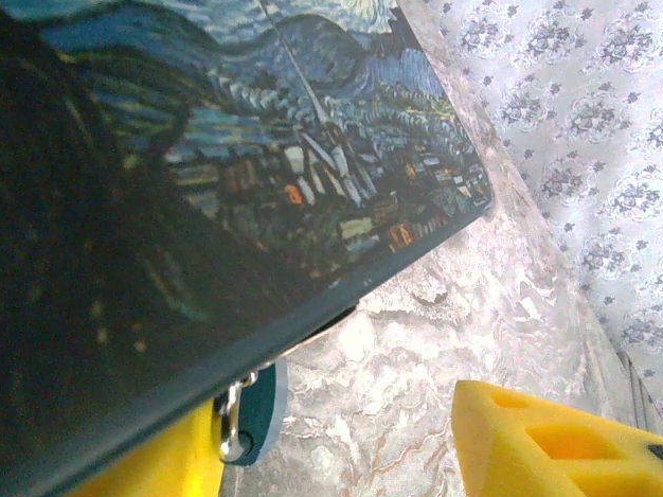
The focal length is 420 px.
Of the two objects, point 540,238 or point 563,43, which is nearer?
point 540,238

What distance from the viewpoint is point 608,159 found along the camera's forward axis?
1.730 ft

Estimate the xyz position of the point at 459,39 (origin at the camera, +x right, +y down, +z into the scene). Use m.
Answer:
(0.179, -0.293, 0.577)

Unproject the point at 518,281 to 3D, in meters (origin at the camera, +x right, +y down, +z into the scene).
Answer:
(0.157, 0.028, 0.347)

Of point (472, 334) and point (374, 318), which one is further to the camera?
point (472, 334)

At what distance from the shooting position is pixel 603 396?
0.398m

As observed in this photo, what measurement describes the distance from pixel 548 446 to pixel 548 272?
0.409m

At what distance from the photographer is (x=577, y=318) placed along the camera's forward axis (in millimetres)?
449

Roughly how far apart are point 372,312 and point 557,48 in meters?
0.519

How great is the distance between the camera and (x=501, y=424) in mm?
68

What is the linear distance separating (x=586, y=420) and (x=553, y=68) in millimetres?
584

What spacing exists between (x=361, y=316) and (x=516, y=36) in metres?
0.533

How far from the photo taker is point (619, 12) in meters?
0.482

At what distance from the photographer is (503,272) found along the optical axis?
329 millimetres

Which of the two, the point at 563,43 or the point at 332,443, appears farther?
the point at 563,43

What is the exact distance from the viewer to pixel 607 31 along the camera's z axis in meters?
0.492

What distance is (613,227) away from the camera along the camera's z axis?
544mm

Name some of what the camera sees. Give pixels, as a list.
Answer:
- likely key (252, 414)
